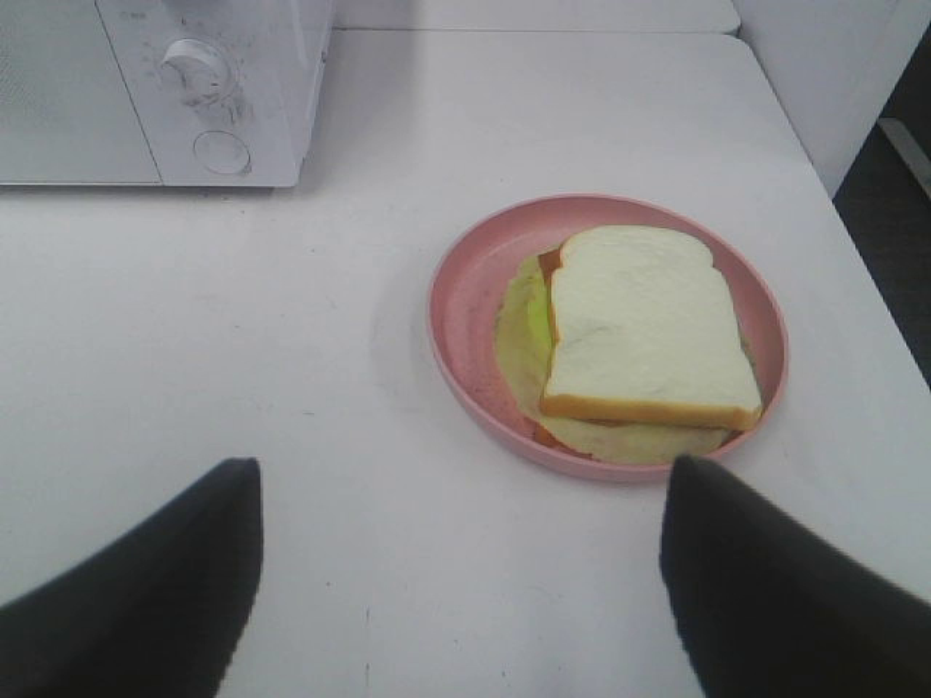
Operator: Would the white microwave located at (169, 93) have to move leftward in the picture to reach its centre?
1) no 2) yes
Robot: 1)
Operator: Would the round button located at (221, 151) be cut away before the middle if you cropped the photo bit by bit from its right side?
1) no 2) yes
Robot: 1)
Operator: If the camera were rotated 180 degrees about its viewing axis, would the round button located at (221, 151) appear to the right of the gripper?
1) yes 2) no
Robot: 1)
